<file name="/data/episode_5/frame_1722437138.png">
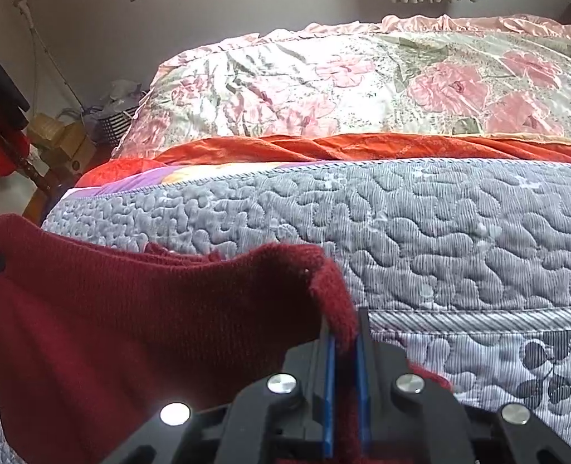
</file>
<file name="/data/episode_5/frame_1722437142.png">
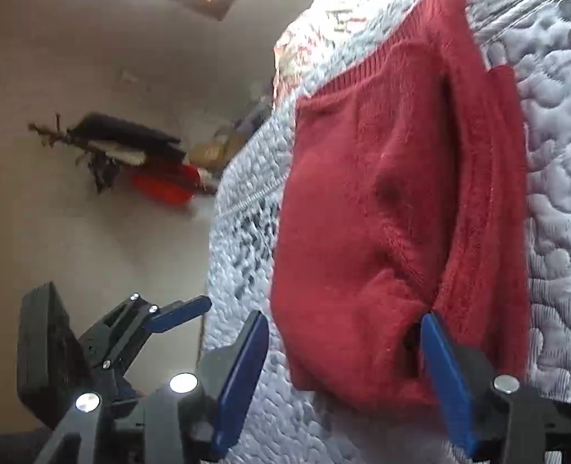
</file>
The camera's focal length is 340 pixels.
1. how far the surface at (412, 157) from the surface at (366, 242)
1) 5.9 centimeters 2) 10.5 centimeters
1
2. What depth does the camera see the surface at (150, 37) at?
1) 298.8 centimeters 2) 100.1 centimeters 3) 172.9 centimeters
3
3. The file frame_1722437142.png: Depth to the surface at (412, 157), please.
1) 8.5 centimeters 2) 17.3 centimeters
2
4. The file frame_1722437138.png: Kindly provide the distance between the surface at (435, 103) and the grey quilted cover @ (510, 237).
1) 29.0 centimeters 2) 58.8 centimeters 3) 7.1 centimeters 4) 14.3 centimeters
2
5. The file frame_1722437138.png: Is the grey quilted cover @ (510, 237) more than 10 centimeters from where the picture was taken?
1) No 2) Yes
2
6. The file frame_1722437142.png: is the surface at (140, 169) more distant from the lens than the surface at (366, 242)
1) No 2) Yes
2
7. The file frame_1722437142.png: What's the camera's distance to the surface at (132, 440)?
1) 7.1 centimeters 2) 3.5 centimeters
1
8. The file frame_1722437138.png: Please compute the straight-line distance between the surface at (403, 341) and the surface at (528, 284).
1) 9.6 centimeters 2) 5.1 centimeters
1
